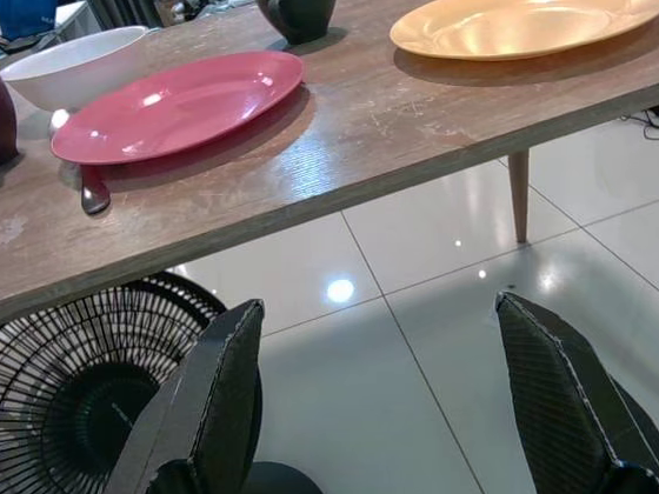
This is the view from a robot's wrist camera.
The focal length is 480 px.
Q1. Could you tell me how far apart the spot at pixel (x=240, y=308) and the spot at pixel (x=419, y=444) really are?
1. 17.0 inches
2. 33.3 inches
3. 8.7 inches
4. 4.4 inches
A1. 2

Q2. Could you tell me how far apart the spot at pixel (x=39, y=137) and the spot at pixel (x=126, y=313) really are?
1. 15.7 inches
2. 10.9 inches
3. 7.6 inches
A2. 3

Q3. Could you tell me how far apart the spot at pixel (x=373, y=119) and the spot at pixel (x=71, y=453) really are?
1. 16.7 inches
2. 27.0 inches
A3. 1

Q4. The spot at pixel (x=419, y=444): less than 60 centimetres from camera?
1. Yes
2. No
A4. 2

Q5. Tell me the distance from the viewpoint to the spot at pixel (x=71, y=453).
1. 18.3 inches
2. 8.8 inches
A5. 1

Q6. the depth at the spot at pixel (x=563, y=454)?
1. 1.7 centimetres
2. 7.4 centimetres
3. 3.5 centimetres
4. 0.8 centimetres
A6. 2

